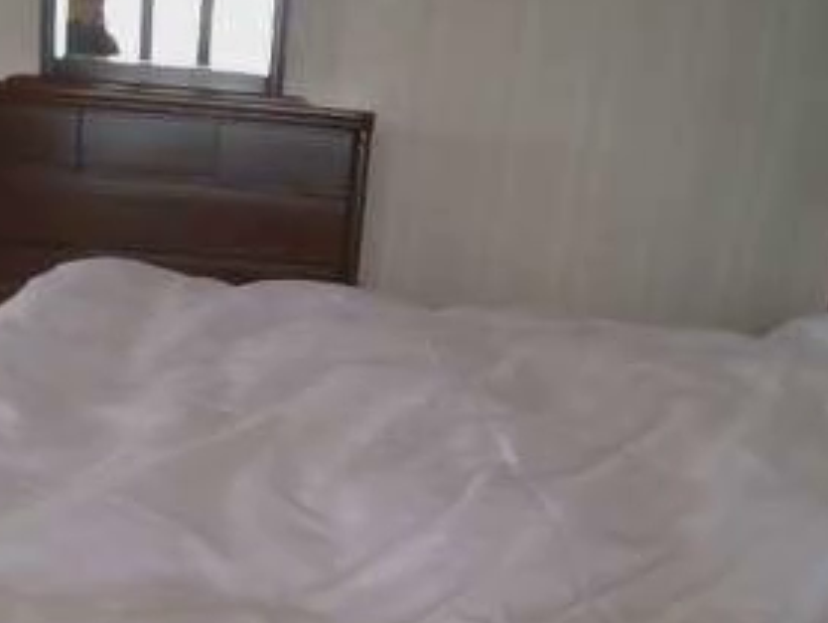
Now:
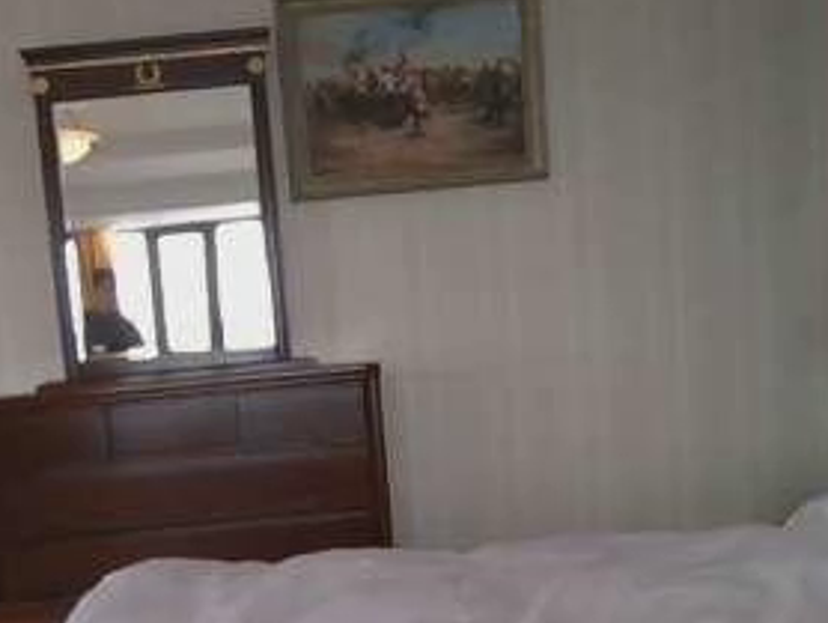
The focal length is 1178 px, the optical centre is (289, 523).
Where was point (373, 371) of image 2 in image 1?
[366, 122]
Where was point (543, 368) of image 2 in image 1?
[540, 154]
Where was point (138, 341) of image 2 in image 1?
[120, 54]
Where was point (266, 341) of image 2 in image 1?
[258, 73]
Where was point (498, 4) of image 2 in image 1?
out of view
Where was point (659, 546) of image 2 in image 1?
[639, 332]
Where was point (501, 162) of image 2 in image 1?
out of view
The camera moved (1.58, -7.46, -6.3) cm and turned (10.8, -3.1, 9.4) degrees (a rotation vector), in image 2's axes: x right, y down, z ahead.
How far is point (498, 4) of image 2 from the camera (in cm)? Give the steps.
In image 1: out of view, so can't triangulate
Depth by eye ≈ 356.5 cm
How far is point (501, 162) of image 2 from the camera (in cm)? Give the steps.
In image 1: out of view, so can't triangulate
Depth by eye ≈ 363.7 cm
